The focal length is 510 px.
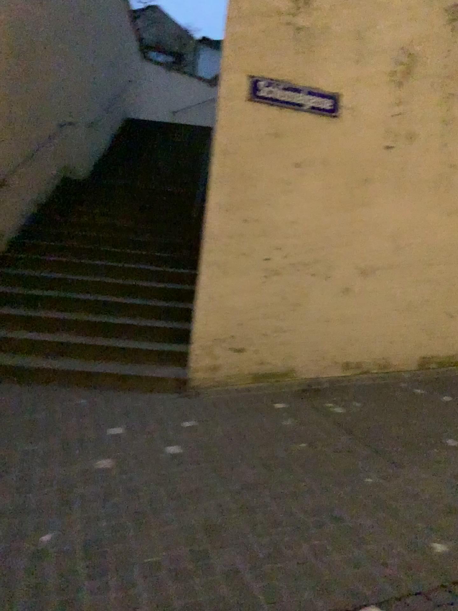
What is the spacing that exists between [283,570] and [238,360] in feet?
8.13

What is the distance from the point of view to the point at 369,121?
4.75 m

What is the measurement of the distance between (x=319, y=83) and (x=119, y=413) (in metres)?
3.37

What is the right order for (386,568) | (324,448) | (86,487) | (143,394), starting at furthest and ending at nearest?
(143,394) → (324,448) → (86,487) → (386,568)

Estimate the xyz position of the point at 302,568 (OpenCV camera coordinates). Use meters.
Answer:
(0.33, 1.19, 2.24)

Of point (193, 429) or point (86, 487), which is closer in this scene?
point (86, 487)

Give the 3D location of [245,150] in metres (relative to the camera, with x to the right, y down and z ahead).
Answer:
(0.16, -1.32, 4.53)

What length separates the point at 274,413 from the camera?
4.07 meters

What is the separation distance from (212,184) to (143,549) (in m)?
3.07

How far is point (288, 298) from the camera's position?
15.5 feet

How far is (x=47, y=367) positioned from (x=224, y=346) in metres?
1.55

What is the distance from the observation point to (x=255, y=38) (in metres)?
4.44

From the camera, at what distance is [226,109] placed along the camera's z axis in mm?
4492

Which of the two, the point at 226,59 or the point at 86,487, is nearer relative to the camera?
the point at 86,487

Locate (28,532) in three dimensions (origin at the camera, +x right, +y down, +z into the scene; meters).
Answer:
(-0.92, 1.08, 2.36)

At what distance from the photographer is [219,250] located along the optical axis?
4527mm

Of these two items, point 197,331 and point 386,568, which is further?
point 197,331

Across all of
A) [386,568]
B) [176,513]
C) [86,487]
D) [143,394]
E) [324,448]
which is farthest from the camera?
[143,394]

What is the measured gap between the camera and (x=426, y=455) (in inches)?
132

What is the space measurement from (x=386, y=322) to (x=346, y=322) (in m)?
0.43

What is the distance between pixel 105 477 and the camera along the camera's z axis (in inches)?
114

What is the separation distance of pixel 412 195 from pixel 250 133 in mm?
1703

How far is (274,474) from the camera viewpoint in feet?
10.0
